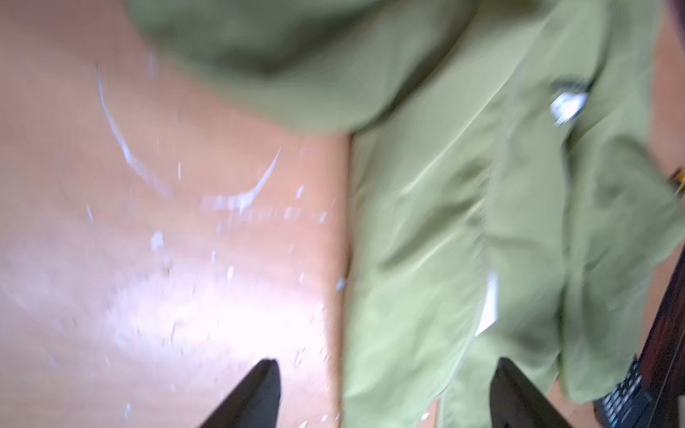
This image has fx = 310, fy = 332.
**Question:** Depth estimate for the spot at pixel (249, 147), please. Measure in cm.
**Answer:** Around 21 centimetres.

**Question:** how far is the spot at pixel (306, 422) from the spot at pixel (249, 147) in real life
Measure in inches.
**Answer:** Around 8 inches, point to point.

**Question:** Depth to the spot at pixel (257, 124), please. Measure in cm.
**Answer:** Looks like 21 centimetres.

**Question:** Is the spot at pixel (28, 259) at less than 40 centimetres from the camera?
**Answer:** yes

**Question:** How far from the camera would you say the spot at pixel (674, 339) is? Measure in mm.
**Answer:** It's 551 millimetres away.

